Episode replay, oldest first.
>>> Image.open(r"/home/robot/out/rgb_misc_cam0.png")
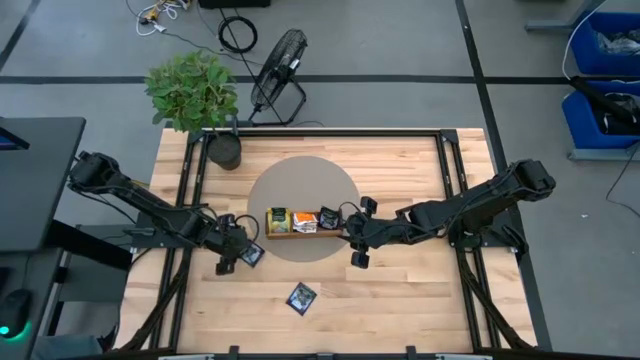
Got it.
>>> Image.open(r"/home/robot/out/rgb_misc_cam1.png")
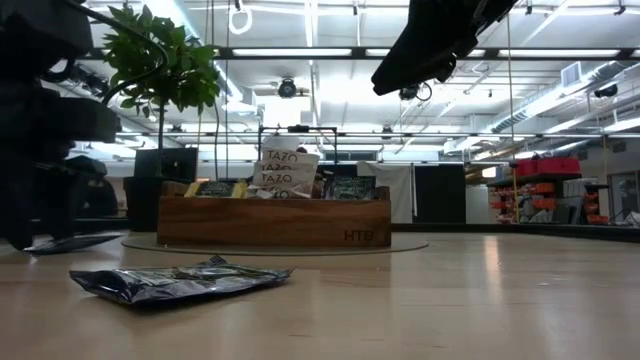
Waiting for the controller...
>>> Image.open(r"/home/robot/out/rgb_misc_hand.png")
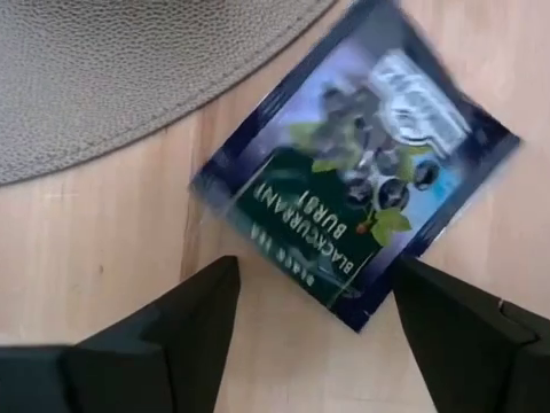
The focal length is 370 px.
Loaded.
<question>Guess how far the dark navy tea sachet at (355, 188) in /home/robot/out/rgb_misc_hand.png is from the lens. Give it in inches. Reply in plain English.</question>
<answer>4.1 inches from the camera.</answer>
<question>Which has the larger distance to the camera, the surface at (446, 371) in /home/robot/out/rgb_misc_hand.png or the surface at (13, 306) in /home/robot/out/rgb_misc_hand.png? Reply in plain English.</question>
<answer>The surface at (13, 306) in /home/robot/out/rgb_misc_hand.png is the farther one.</answer>
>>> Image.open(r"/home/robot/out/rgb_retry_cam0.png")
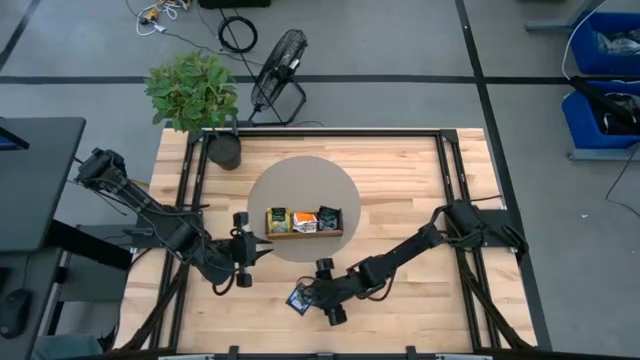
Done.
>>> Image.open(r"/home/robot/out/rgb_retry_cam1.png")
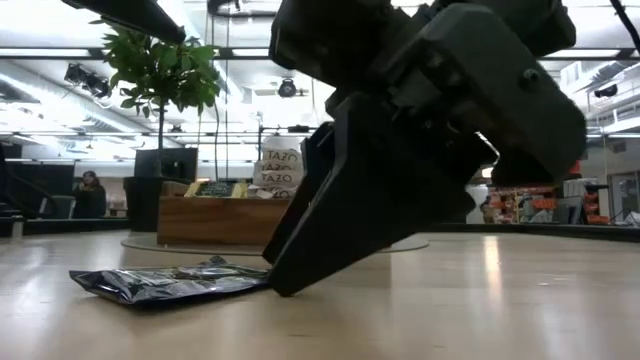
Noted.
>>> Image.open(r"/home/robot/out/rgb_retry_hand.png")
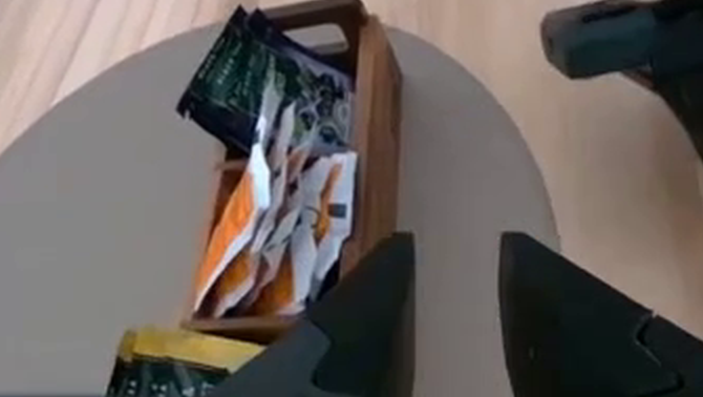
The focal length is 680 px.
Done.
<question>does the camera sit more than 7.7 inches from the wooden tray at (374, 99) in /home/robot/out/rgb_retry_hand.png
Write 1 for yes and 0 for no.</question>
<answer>1</answer>
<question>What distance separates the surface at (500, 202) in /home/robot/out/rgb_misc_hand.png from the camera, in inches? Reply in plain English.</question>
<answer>It's roughly 4.3 inches from the lens.</answer>
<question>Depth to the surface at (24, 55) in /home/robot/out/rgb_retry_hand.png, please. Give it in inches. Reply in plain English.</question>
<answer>20.2 inches, roughly.</answer>
